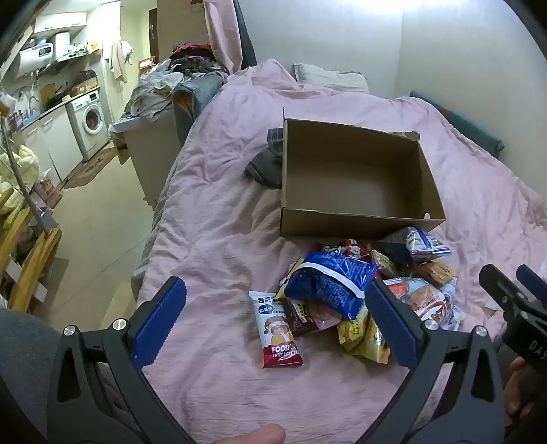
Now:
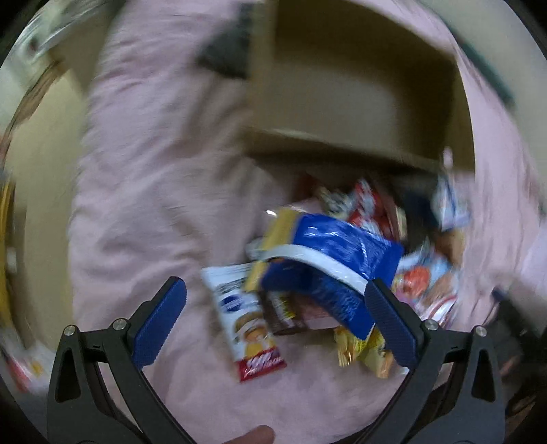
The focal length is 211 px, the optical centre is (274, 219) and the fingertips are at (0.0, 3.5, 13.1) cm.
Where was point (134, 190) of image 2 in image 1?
[205, 245]
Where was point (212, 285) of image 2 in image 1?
[253, 299]
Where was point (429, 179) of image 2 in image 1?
[402, 230]
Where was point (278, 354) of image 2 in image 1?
[296, 348]
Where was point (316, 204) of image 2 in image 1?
[321, 251]
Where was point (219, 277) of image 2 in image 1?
[259, 296]
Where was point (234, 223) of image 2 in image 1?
[271, 269]
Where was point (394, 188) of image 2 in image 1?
[381, 245]
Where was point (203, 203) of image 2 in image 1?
[251, 256]
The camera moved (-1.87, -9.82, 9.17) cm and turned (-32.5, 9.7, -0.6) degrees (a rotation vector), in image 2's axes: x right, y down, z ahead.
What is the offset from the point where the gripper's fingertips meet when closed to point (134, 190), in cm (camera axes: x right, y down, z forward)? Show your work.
Same point in image 1: (205, 245)
Lens distortion: too large to triangulate
Estimated depth: about 16.2 cm
Right of the camera: about -13.0 cm
Down from the camera: about -2.7 cm
Offset = (right, down, depth) - fingertips = (-13.0, -2.7, 16.2) - (0.0, 3.5, 13.1) = (-13.0, -6.2, 3.1) cm
Between the fingers? no
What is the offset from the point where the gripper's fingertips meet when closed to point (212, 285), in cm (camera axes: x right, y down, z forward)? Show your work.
Same point in image 1: (253, 299)
Lens distortion: small
Without the rotation = (253, 299) rotated by (32.5, -9.7, 0.6) degrees = (217, 175)
Disparity in y = 175 - 285 = -110 px
Pixels from centre = 175 - 219 = -44 px
Depth = (focal length * move down - pixels from centre * move ahead) / disparity = (211 * (-9.82) - (-44) * 9.17) / (-110) = (-2072.02 - (-403.48)) / (-110) = -1668.54 / (-110) = 15.2 cm
Right of the camera: about -4.8 cm
Down from the camera: about 5.1 cm
Offset = (right, down, depth) - fingertips = (-4.8, 5.1, 15.2) - (0.0, 3.5, 13.1) = (-4.8, 1.6, 2.1) cm
Between the fingers? no
